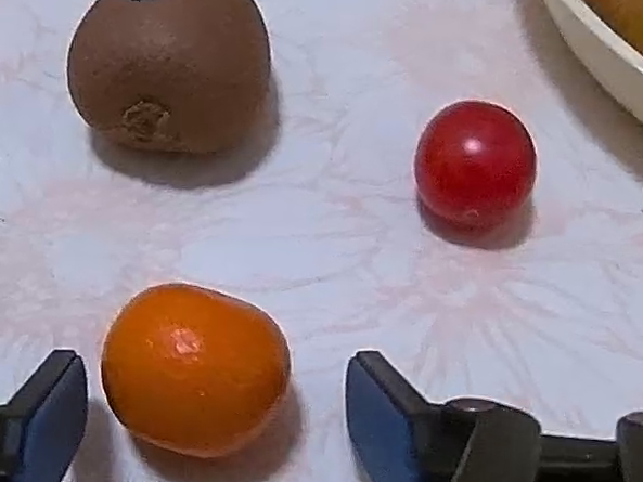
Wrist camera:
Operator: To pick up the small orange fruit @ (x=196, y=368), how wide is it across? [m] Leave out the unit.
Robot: 0.035
